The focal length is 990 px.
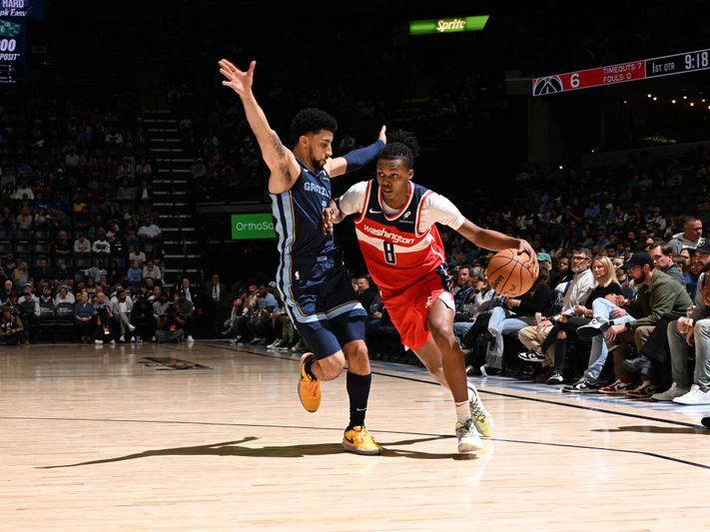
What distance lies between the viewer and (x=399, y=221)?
16.9ft

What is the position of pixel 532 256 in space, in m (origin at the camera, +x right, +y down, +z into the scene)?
(0.90, -0.05, 4.98)

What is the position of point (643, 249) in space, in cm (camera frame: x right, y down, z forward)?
(339, -20, 1163)

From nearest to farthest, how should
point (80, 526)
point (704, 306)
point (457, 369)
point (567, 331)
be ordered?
point (80, 526) < point (457, 369) < point (704, 306) < point (567, 331)

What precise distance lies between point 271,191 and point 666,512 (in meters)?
2.53

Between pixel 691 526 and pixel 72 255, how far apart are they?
59.7ft

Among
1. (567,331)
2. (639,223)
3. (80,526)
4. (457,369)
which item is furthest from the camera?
(639,223)

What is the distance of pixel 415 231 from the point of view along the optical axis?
516 centimetres

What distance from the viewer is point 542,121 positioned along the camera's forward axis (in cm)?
2448

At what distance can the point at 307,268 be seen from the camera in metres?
5.14

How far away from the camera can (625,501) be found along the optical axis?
3.73 meters

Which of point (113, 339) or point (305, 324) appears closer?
point (305, 324)

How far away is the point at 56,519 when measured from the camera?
3.47 meters

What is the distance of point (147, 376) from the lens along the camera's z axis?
34.5ft

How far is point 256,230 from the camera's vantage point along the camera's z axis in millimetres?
21104

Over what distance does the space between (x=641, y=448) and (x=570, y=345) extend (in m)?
4.10

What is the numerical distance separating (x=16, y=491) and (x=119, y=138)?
20.9 meters

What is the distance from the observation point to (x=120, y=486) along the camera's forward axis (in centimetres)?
410

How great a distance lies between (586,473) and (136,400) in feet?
15.0

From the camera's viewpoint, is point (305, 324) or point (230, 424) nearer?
point (305, 324)

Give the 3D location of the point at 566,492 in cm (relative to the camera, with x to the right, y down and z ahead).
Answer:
(84, 90, 393)

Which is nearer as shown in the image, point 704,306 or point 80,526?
point 80,526

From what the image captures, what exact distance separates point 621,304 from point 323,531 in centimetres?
591
